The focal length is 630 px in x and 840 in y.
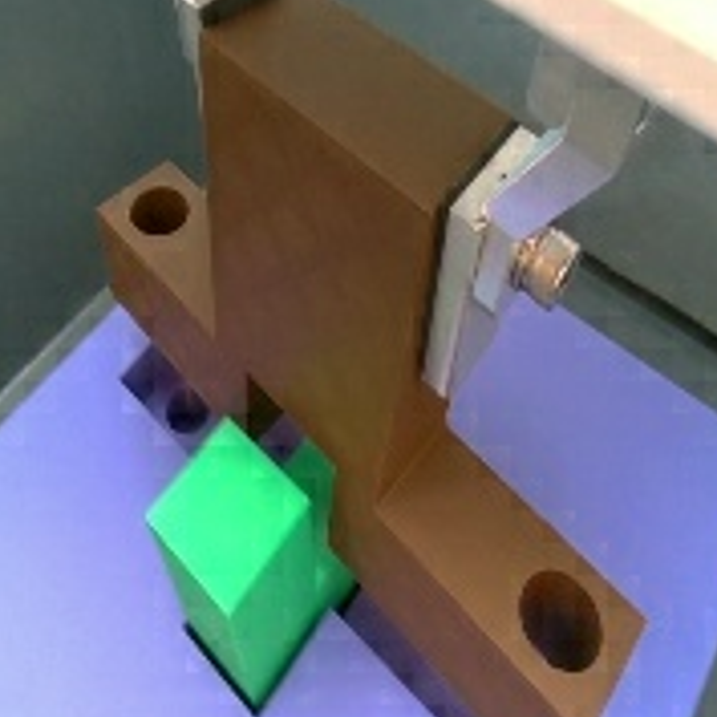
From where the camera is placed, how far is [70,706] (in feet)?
0.602

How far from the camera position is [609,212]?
0.335 metres

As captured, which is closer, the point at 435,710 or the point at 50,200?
the point at 435,710

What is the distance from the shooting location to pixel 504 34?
353mm

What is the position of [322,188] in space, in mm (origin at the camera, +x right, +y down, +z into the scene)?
(-7, -24, 120)

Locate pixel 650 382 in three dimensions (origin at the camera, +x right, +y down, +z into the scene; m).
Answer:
(0.108, 0.007, 0.245)

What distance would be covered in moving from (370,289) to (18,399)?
246mm

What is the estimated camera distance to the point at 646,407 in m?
0.240

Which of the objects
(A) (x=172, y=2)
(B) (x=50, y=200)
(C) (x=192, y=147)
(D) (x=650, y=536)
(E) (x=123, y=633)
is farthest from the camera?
(C) (x=192, y=147)

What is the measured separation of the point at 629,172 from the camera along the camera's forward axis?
0.330 m

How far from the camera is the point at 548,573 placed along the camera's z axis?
6.08 inches

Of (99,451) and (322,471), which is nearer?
(322,471)

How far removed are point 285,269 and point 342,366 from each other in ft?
0.067

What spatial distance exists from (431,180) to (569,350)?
160 millimetres

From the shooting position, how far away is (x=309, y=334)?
0.144 m

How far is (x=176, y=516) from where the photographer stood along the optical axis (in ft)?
0.508

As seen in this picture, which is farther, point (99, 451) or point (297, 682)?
point (99, 451)

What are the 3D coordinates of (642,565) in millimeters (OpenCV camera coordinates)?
(92, 50, 211)

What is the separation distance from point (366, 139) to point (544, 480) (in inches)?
5.61

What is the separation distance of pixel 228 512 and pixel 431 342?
0.209ft

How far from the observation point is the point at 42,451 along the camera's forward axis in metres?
0.224

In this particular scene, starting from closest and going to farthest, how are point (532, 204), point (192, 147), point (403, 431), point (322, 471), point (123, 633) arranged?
point (532, 204), point (403, 431), point (322, 471), point (123, 633), point (192, 147)

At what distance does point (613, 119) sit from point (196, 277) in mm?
128
